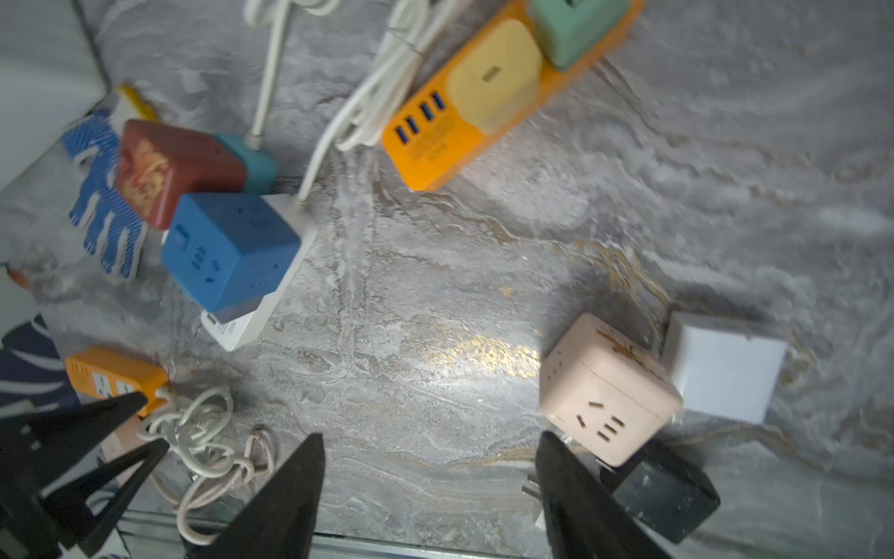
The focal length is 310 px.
Compared with the jaws, the cream cube socket at (610, 398) is off to the right.
To point straight at the orange power strip at (430, 142), the robot's hand shifts in its camera picture up.
Pointing the fingers straight at the blue cube socket at (231, 247) calls for a shift of 13.5 centimeters to the left and 1.1 centimeters up.
Seen from the wrist camera, the orange power strip at (430, 142) is offset from the fingertips by 0.5 centimeters to the left.
The approach-axis offset between the TCP and the orange power strip at (430, 142) is 15.6 centimeters.
